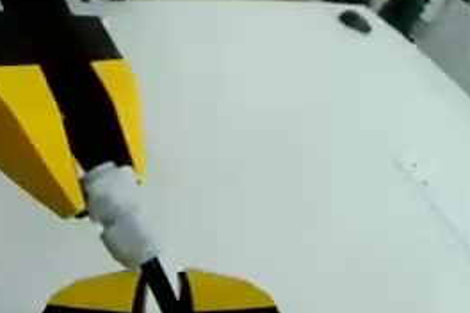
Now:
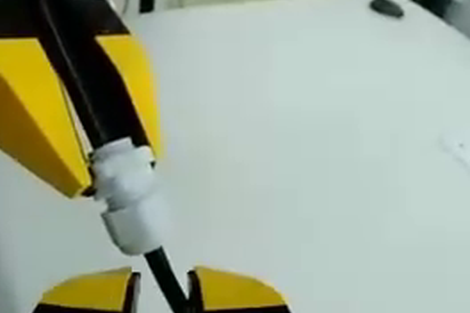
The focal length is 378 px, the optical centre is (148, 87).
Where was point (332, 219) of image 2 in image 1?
[287, 227]
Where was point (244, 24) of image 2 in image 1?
[216, 23]
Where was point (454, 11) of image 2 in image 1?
[420, 30]
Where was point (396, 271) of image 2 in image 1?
[344, 281]
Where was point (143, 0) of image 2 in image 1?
out of view
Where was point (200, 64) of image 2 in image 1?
[170, 61]
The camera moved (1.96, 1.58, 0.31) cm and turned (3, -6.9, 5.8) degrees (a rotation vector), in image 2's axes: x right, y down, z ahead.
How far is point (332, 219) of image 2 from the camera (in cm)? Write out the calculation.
Match in image 1: (287, 227)
Lens distortion: too large to triangulate
Estimated depth: about 31.4 cm
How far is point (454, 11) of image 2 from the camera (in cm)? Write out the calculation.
Match in image 1: (420, 30)
Lens distortion: too large to triangulate
Estimated depth: about 188.7 cm
